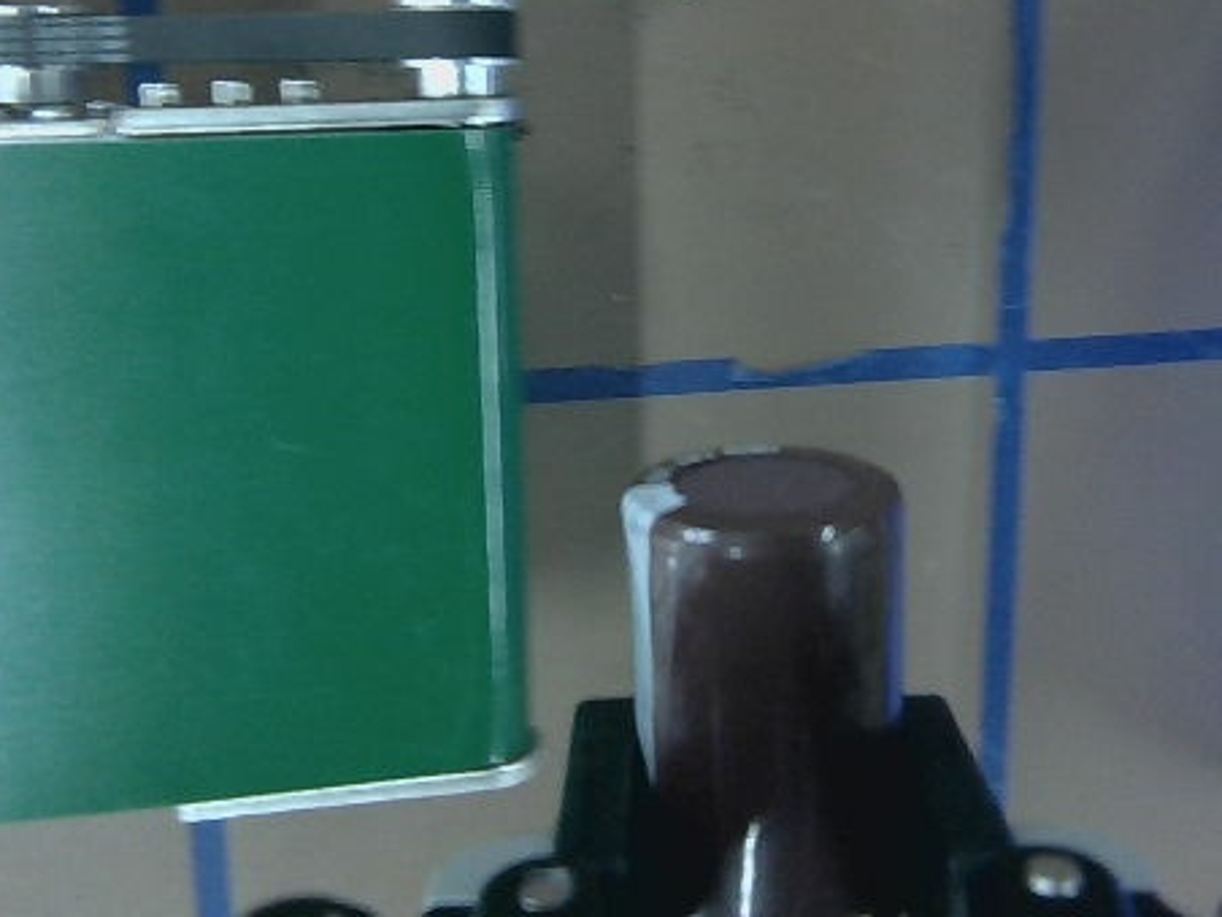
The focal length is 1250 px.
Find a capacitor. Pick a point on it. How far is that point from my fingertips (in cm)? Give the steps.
Where the fingertips would meet: at (760, 773), depth ≈ 16.0 cm
Capacitor: at (763, 547), depth ≈ 13.5 cm
Ahead = object depth - fingertip depth = 13.5 - 16.0 = -2.5 cm
Right of the fingertips ≈ -0.1 cm
Down from the fingertips ≈ -3.4 cm
Total distance = √(ahead² + right² + down²) = √((-2.5)² + (-0.1)² + (-3.4)²) = 4.2 cm
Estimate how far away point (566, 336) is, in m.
0.34
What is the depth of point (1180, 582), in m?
0.39
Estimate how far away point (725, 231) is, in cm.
34.7
